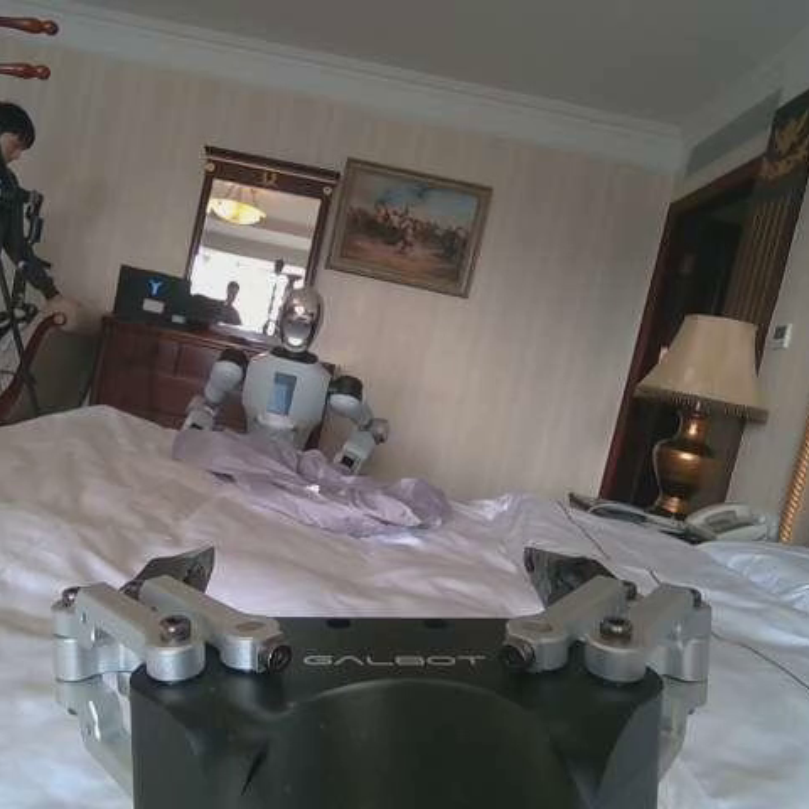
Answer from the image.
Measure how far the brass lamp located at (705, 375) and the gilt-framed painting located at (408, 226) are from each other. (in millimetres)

Approx. 1862 mm.

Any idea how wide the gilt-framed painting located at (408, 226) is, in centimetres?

Approx. 78.5 cm.

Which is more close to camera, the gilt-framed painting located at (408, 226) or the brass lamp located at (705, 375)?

The brass lamp.

